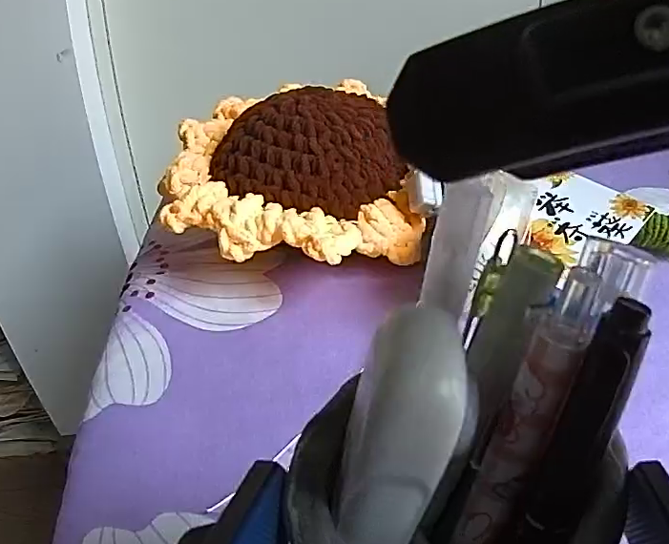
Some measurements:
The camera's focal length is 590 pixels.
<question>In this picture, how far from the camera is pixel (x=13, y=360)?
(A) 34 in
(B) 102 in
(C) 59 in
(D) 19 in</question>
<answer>(A) 34 in</answer>
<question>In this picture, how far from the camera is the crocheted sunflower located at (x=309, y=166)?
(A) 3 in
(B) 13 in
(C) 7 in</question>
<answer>(B) 13 in</answer>
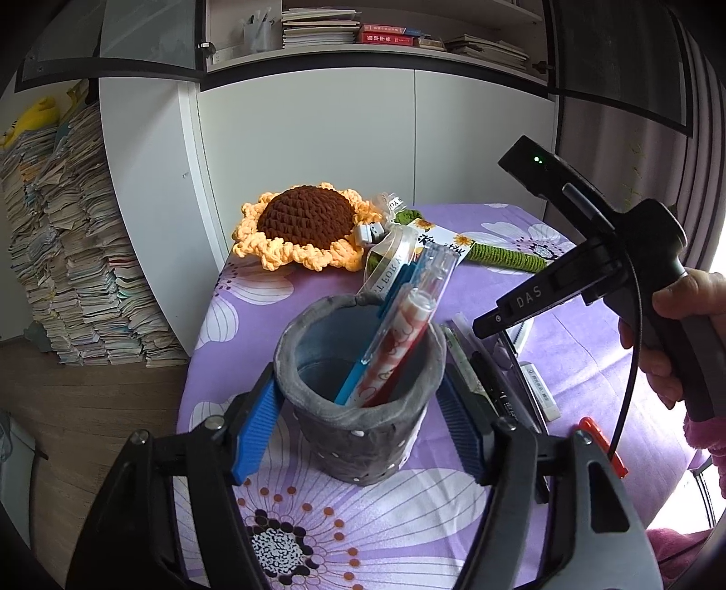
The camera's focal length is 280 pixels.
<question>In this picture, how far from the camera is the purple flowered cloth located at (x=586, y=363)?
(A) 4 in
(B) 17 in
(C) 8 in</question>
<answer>(C) 8 in</answer>
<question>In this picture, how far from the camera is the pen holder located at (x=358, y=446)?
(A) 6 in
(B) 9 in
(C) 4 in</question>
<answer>(C) 4 in</answer>
